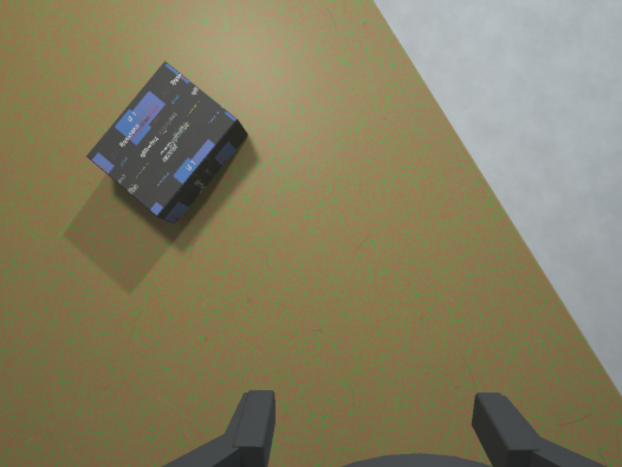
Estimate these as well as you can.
Q1. The box at (168,143): how far above or below the gripper axis, as the wrist camera sees it (inches)?
A1. 3.7 inches up

Q2. What move in the gripper's own frame would carry the fingertips to the point at (163,427) (inches)?
A2. 5.2 inches to the left, 3.9 inches down, 4.7 inches forward

Q3. Report the distance the box at (168,143) lies ahead of the fingertips along the gripper's heading. Answer in inches.
A3. 6.2 inches

Q4. To get my fingers lined up with the box at (168,143), which way and how far do I move sideways (inches)?
A4. 4.9 inches to the left

